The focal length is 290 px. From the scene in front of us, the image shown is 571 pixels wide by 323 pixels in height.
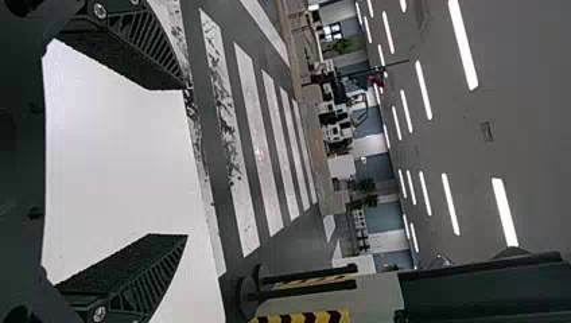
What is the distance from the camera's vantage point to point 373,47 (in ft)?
38.919

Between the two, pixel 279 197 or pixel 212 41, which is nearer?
pixel 212 41

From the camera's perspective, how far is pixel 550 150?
252.9cm

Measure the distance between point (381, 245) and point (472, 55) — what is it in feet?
38.319

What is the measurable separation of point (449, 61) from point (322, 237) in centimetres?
402.3

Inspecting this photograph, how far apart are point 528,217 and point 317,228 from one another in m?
3.424

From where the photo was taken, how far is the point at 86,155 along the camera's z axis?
40.5 centimetres

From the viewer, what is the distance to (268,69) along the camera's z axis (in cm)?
468.0

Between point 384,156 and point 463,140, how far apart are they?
9.695m

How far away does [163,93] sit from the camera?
1.971 feet

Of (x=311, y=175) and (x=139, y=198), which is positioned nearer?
(x=139, y=198)

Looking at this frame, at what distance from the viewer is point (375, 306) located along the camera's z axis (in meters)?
2.187

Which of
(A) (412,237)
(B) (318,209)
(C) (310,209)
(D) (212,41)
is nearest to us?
(D) (212,41)

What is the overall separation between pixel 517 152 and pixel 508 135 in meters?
0.225

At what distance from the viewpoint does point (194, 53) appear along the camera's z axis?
237.2cm

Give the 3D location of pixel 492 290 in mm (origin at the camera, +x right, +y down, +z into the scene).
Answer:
(911, 587, 1307)

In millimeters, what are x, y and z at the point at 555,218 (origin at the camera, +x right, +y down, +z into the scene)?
(2421, 534, 2648)

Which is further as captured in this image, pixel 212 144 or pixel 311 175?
pixel 311 175

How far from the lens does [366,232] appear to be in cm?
1404.4

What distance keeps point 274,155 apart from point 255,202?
43.65 inches

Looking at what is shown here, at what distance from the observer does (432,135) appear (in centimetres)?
624.7

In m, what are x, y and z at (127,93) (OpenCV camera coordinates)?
(-0.282, -0.116, 0.503)

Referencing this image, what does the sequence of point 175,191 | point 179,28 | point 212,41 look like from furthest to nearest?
point 212,41 → point 179,28 → point 175,191
